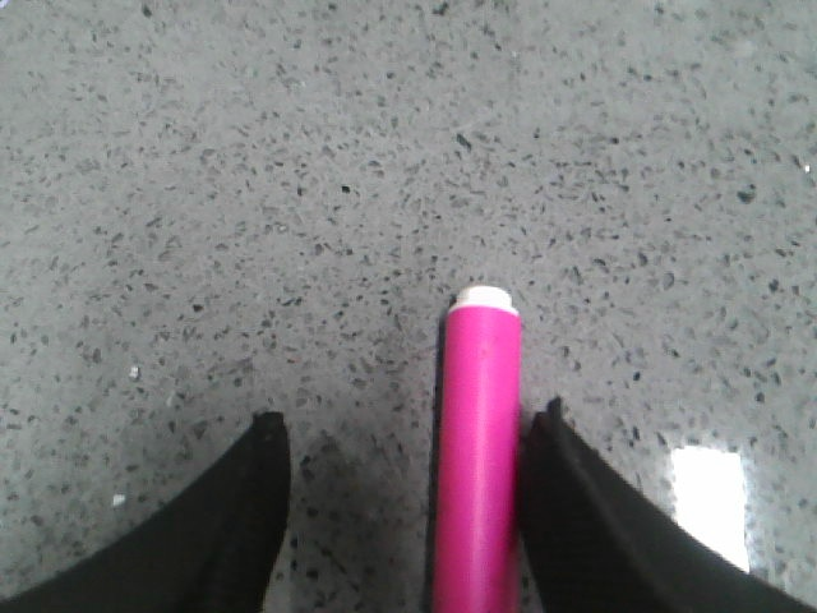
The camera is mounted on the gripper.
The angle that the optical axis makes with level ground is 70 degrees.
